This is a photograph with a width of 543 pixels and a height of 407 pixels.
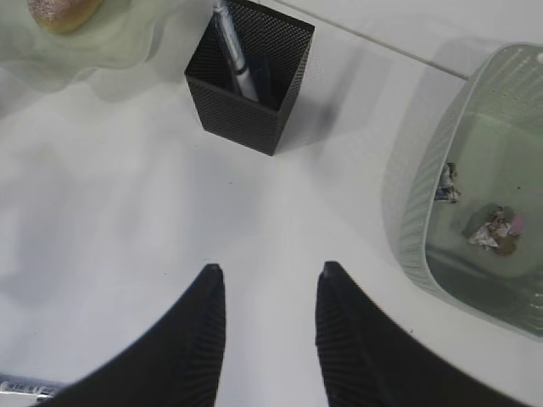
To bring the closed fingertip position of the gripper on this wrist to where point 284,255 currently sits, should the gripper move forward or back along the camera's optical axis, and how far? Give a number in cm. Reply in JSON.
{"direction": "forward", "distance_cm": 24.9}

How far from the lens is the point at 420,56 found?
1.368ft

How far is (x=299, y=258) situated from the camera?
0.37m

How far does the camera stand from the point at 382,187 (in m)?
0.39

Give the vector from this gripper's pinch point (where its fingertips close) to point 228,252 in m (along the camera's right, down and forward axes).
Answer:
(-0.039, 0.032, 0.248)

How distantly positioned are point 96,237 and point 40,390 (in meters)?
0.13

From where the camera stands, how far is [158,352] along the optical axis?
2.97 inches

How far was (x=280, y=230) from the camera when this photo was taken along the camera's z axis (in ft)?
1.23

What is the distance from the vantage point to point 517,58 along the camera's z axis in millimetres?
333

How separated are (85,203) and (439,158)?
30.0 centimetres

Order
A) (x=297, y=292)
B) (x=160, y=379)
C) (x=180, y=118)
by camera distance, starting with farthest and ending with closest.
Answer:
(x=180, y=118) → (x=297, y=292) → (x=160, y=379)

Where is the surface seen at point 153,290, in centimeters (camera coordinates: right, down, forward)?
(-10.4, 8.9, 36.0)

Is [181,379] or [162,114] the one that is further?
[162,114]

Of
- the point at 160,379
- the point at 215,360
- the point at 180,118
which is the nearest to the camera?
the point at 160,379

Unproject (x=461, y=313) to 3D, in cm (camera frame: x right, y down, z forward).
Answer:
(16.3, 11.0, 36.5)

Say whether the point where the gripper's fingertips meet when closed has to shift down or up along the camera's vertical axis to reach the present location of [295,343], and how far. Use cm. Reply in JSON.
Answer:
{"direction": "down", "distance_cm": 10.7}

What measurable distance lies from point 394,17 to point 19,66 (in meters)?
0.35

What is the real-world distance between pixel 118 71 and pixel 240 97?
0.18m

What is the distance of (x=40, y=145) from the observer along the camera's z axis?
38.6 centimetres

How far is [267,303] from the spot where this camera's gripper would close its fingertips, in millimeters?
252

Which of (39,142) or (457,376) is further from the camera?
(39,142)

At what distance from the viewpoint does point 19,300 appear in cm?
35.6

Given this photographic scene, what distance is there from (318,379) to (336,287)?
0.28m

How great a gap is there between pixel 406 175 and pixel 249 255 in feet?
0.54

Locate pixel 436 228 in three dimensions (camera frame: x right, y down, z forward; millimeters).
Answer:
(147, 37, 377)

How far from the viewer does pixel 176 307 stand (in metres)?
0.09

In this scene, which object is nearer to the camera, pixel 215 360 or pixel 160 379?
pixel 160 379
